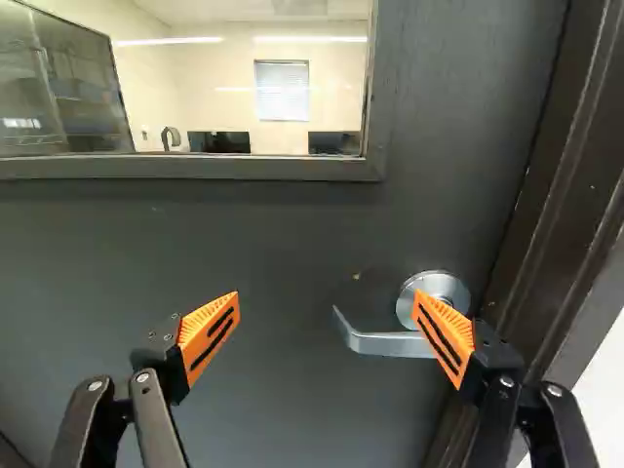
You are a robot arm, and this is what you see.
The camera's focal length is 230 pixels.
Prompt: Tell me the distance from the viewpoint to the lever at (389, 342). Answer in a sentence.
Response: It's roughly 21.5 centimeters from the lens.

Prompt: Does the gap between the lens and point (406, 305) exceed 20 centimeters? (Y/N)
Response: Y

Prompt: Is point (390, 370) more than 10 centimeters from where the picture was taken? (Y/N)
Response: Y

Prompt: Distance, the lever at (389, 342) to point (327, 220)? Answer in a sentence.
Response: The distance is about 13.1 centimeters.

